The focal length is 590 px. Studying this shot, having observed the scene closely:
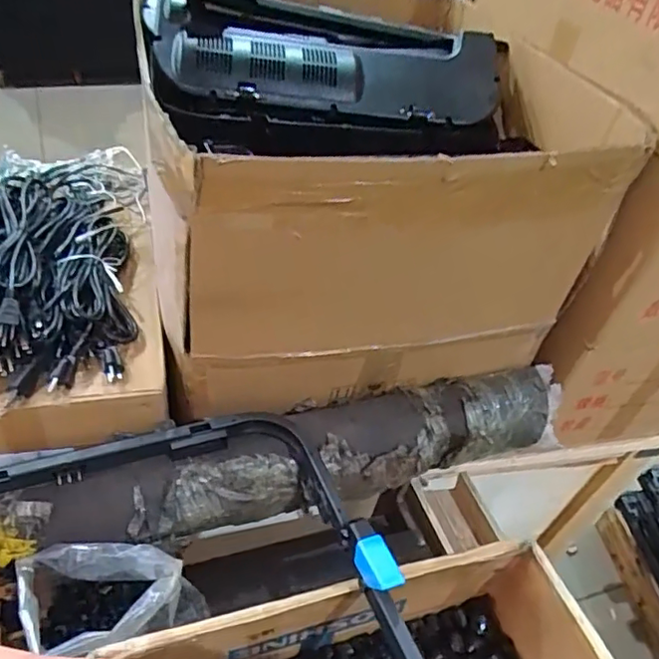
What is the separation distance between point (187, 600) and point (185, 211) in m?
0.48

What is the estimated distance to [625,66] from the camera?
2.516 ft

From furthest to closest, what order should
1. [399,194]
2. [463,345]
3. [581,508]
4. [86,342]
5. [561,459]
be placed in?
[581,508] > [561,459] > [463,345] > [86,342] > [399,194]

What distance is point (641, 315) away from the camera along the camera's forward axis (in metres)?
0.84

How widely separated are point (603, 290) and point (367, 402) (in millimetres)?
343

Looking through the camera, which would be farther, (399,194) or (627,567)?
(627,567)

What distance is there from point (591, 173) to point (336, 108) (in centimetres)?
32.5

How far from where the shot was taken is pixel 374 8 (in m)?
1.06

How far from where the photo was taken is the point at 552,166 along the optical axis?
2.140 ft

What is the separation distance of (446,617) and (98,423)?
51.9 cm

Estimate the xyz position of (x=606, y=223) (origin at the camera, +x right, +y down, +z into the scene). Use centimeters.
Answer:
(33.1, -12.6, 76.6)

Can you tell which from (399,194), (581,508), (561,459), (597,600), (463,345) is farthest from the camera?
(597,600)

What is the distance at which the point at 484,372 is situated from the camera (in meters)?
0.90

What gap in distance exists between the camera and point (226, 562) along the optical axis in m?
0.86

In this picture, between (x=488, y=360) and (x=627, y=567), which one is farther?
(x=627, y=567)

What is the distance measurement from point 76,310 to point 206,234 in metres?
0.24

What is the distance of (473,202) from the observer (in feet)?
2.14

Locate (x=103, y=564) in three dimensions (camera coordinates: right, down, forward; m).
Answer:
(-0.262, 0.273, 0.643)

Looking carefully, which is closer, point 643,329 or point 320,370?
point 320,370

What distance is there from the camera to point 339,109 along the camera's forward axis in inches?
31.97

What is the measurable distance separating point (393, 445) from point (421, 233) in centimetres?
28.8

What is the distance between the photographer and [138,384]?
2.298 ft

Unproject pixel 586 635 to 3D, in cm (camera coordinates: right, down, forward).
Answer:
(27.7, 33.4, 65.8)
